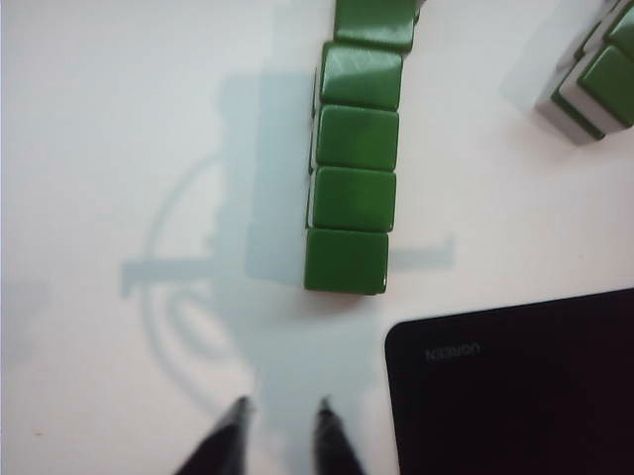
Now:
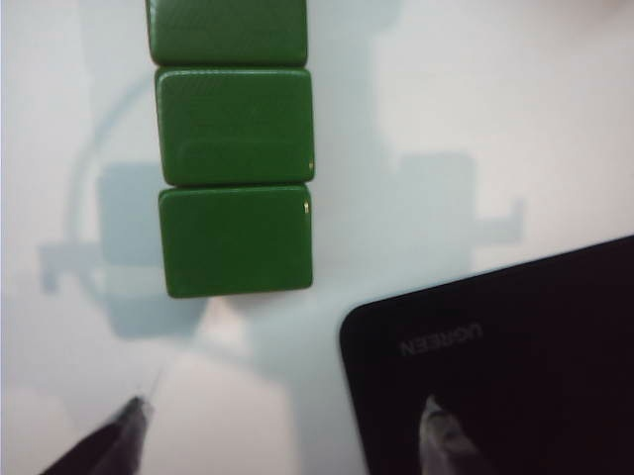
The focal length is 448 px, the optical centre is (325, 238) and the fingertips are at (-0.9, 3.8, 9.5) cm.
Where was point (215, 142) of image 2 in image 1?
[344, 205]
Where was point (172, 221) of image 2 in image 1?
[315, 245]
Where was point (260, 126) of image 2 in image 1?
[367, 199]
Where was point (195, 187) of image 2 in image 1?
[330, 228]
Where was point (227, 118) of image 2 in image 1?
[351, 193]
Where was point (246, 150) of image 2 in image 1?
[359, 211]
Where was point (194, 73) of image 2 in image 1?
[338, 169]
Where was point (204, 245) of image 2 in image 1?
[329, 261]
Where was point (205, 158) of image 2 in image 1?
[337, 213]
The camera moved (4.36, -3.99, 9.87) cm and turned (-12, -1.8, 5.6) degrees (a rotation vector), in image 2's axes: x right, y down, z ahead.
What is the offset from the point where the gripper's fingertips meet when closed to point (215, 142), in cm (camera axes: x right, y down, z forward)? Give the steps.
In image 1: (344, 205)
Lens distortion: small
Without the rotation = (344, 205) rotated by (12, 1.8, -5.6) degrees = (351, 105)
Shift in x = 351 - 215 = 136 px
Pixels from centre = 351 - 325 = 26 px
Depth = (focal length * move right - pixels from centre * move ahead) / shift = (448 * 4.36 - 26 * 9.87) / 136 = (1953.28 - 256.62) / 136 = 1696.66 / 136 = 12.5 cm
Right of the camera = (x - centre x) * depth / focal length = (215 - 325) * 12.5 / 448 = -3.1 cm
Down from the camera = (y - centre y) * depth / focal length = (142 - 238) * 12.5 / 448 = -2.7 cm
Offset = (right, down, depth) - fingertips = (-3.1, -2.7, 12.5) - (-0.9, 3.8, 9.5) = (-2.2, -6.5, 3.0) cm
If I closed now, would that point be between the fingertips? no
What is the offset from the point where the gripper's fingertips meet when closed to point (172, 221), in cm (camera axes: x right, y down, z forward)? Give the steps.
In image 1: (315, 245)
Lens distortion: small
Without the rotation = (315, 245) rotated by (12, 1.8, -5.6) degrees = (325, 150)
Shift in x = 325 - 172 = 153 px
Pixels from centre = 325 - 325 = 0 px
Depth = (focal length * move right - pixels from centre * move ahead) / shift = (448 * 4.36 - 0 * 9.87) / 153 = (1953.28 - 0) / 153 = 1953.28 / 153 = 12.8 cm
Right of the camera = (x - centre x) * depth / focal length = (172 - 325) * 12.8 / 448 = -4.4 cm
Down from the camera = (y - centre y) * depth / focal length = (221 - 238) * 12.8 / 448 = -0.5 cm
Offset = (right, down, depth) - fingertips = (-4.4, -0.5, 12.8) - (-0.9, 3.8, 9.5) = (-3.5, -4.3, 3.3) cm
If I closed now, would that point be between the fingertips? no
